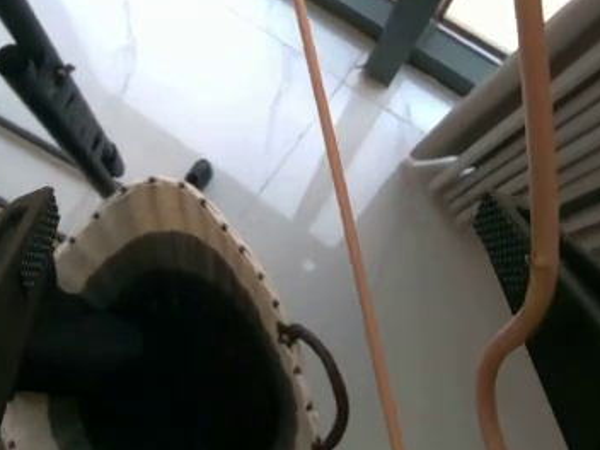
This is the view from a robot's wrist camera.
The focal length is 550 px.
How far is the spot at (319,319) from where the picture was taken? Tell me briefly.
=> Around 40.6 inches.
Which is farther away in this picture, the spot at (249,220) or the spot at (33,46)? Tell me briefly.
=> The spot at (249,220) is the farther one.
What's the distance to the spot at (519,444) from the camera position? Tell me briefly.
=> Looks like 40.9 inches.
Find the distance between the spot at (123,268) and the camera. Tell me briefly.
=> It's 28.6 inches away.
